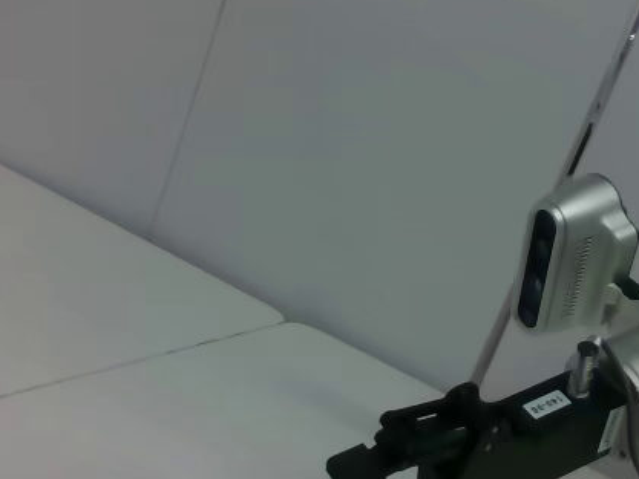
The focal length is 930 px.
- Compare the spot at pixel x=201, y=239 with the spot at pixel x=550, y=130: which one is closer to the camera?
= spot at pixel x=550, y=130
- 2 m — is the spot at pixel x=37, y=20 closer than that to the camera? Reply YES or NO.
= YES
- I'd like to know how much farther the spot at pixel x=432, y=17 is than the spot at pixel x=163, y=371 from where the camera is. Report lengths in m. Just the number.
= 0.184
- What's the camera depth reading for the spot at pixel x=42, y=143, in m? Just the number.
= 1.048
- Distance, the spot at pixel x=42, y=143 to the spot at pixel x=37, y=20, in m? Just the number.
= 0.134
